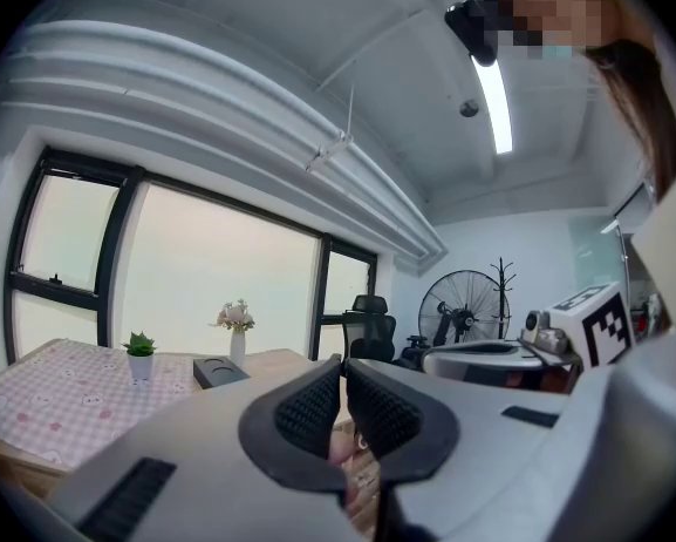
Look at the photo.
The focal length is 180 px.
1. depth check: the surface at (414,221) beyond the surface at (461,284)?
Yes.
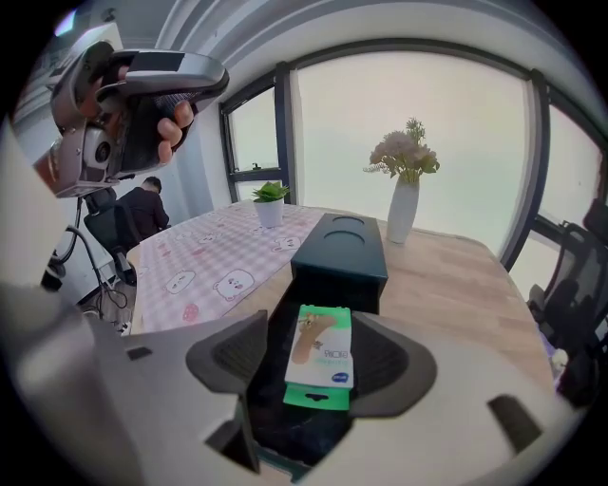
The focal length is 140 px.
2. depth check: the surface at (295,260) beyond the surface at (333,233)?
No.
